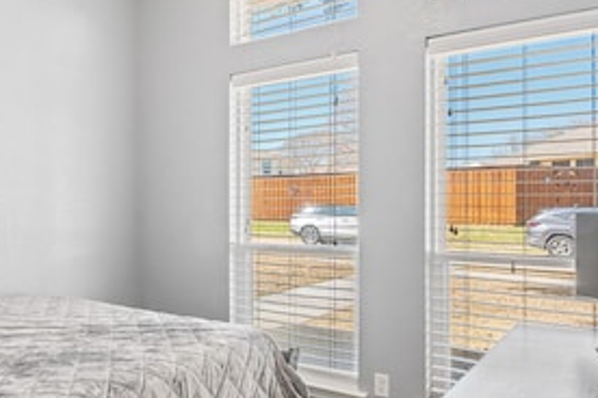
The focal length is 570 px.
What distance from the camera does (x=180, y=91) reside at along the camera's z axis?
11.5 feet

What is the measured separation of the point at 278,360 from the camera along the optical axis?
214 cm

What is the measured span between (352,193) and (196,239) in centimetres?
98

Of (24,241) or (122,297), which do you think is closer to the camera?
(24,241)

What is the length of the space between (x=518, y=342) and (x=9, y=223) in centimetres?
230

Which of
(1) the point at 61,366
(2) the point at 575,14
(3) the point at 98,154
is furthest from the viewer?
(3) the point at 98,154

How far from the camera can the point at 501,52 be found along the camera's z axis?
280cm

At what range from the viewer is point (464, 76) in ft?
9.39

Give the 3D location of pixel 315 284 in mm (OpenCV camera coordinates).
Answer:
(50, 460, 3201)

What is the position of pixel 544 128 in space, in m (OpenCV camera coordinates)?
(0.95, -0.29, 2.73)

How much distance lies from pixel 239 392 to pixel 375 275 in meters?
1.25

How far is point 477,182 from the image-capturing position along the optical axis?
9.33 feet

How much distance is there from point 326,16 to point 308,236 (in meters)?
1.17

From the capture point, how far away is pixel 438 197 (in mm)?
2906

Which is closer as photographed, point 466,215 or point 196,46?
point 466,215

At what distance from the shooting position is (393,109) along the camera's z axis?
294 cm

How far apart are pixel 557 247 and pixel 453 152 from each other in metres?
0.57

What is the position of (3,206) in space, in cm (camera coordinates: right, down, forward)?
(-154, 4, 270)

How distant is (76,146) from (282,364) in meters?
1.85

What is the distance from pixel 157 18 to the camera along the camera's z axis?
11.8ft

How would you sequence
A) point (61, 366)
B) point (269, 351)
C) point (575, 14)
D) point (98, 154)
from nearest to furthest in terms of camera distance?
1. point (61, 366)
2. point (269, 351)
3. point (575, 14)
4. point (98, 154)

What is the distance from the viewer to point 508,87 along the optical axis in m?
2.79

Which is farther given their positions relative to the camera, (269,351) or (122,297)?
(122,297)
